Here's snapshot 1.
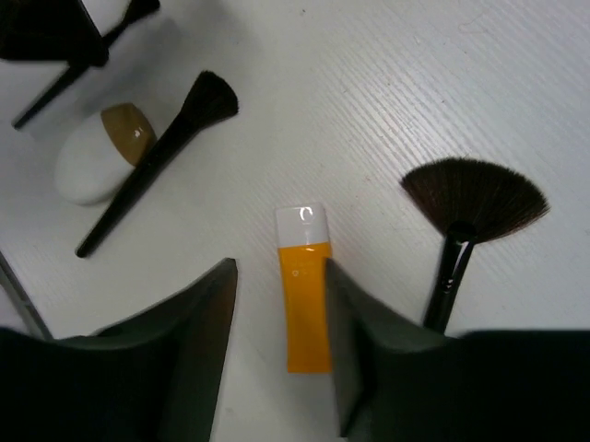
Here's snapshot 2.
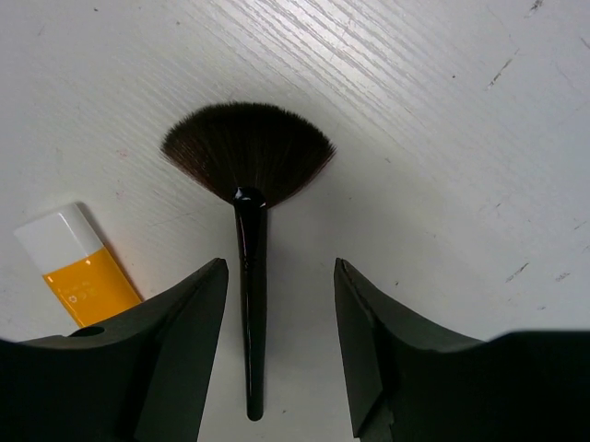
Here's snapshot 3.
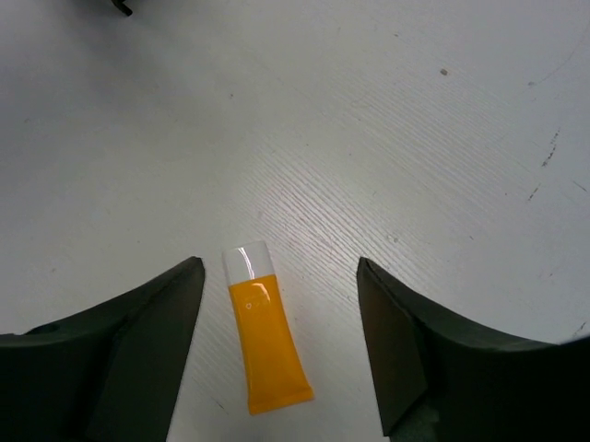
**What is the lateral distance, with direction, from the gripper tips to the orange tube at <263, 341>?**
0.016 m to the left

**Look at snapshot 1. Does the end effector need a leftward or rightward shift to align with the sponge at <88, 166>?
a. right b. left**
b. left

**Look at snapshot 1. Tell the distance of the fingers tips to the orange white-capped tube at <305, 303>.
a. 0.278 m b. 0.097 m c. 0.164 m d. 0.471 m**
b. 0.097 m

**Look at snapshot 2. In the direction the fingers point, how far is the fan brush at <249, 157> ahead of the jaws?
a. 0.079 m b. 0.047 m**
b. 0.047 m

